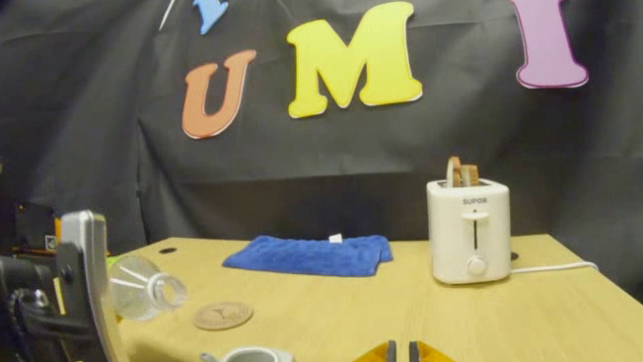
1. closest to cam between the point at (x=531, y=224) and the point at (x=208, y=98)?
point at (x=531, y=224)
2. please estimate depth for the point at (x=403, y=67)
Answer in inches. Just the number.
25.9
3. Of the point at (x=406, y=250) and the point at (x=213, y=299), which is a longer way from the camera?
point at (x=406, y=250)
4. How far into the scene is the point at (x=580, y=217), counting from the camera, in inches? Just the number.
19.3
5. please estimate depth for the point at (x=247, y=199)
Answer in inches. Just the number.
34.3
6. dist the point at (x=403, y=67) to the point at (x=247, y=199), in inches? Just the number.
22.2
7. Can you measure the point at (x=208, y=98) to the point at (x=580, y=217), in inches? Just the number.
44.1
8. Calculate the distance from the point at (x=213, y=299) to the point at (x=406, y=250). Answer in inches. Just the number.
15.9
